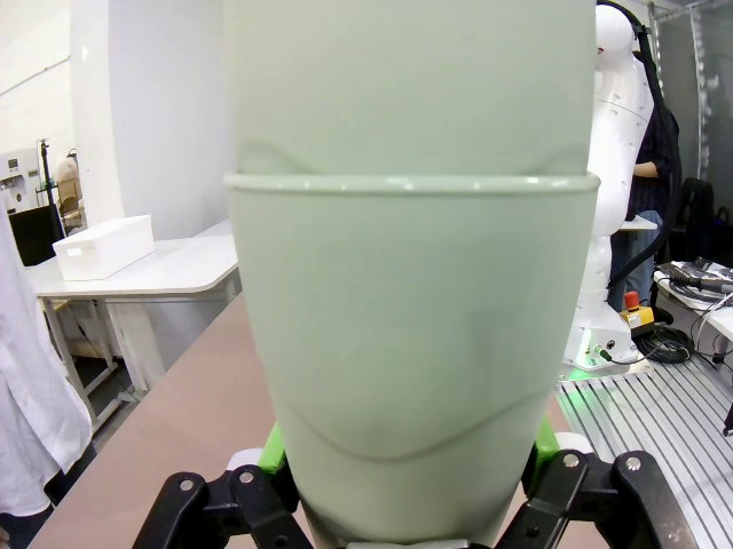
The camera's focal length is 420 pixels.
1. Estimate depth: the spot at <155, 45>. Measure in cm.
The camera is 177 cm from the spot at <155, 45>.
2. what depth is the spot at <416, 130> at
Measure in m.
Somewhere near 0.06 m.
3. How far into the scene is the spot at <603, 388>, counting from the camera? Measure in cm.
72 cm or so.
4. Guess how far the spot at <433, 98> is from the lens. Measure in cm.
That's 6 cm.
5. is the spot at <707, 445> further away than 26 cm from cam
Yes
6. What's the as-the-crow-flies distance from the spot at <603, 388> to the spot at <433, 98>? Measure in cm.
Around 84 cm.
